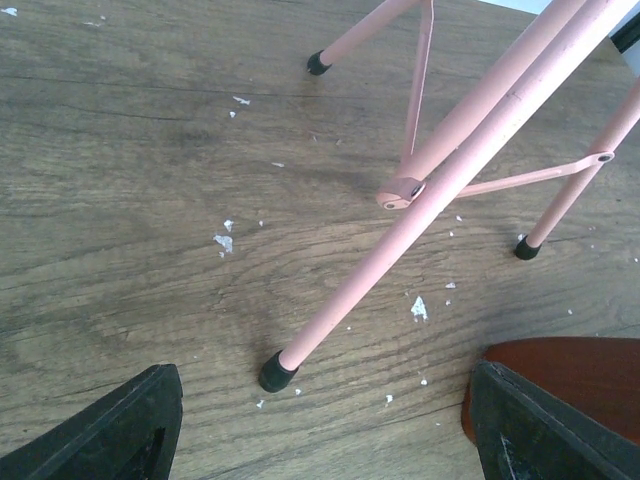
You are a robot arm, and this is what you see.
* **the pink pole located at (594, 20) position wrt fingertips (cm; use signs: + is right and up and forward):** (+9.0, +8.5, +7.7)
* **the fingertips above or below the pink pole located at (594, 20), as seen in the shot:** below
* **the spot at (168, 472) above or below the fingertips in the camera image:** below
